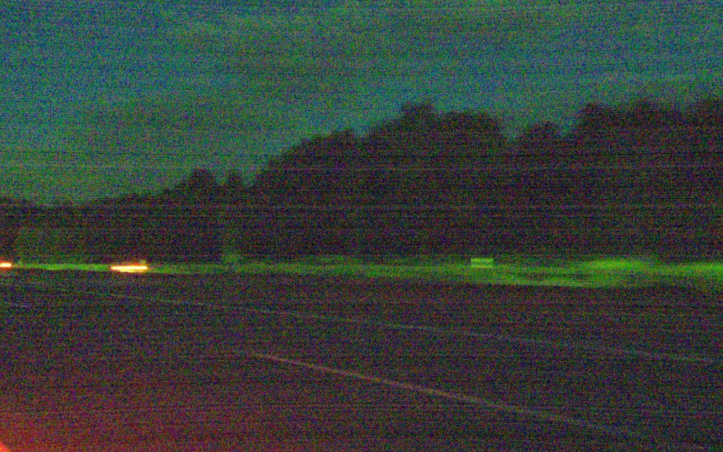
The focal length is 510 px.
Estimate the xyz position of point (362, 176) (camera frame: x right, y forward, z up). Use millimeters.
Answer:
(276, 70518, 6597)

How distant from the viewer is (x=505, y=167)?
63.6m

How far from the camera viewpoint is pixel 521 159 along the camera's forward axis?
62.5 m

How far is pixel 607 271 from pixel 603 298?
19.0 m

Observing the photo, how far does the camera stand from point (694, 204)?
37.8 m

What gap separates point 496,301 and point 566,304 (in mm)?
1461

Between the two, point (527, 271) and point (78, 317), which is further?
point (527, 271)

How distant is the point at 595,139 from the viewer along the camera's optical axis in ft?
187

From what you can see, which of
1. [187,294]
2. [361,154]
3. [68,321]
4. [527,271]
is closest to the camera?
[68,321]

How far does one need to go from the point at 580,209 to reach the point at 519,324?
49023mm

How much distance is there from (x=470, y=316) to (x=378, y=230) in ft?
196

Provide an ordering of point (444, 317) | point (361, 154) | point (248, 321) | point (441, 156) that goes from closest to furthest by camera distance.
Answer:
point (444, 317), point (248, 321), point (441, 156), point (361, 154)

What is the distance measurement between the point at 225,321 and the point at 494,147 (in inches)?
2153

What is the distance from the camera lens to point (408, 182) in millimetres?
61833

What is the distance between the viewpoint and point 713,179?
4186cm

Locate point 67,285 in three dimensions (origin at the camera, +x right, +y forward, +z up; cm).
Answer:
(-1611, 2883, -318)

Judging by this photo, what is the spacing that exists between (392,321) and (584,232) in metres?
38.0

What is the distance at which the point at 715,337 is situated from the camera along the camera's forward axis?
24.7ft

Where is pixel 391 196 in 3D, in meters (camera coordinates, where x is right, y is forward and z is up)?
(3.81, 63.81, 3.60)

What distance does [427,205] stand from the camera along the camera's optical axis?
206ft

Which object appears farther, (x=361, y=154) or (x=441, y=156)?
(x=361, y=154)

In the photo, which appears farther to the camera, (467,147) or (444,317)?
(467,147)

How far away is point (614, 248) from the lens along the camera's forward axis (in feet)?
114
